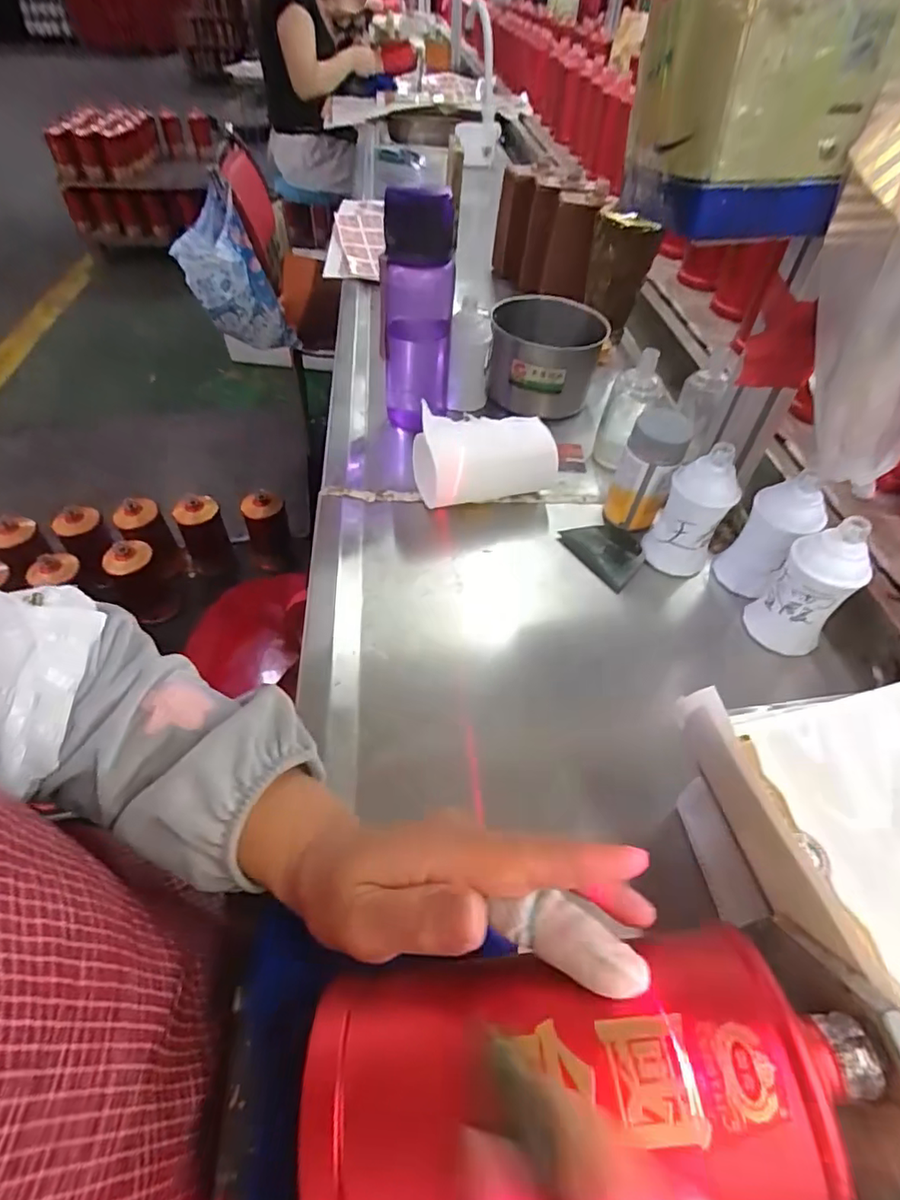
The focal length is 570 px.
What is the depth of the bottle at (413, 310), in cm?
60.0
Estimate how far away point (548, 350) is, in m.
0.651
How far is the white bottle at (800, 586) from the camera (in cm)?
45.1
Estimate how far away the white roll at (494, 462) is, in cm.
58.0
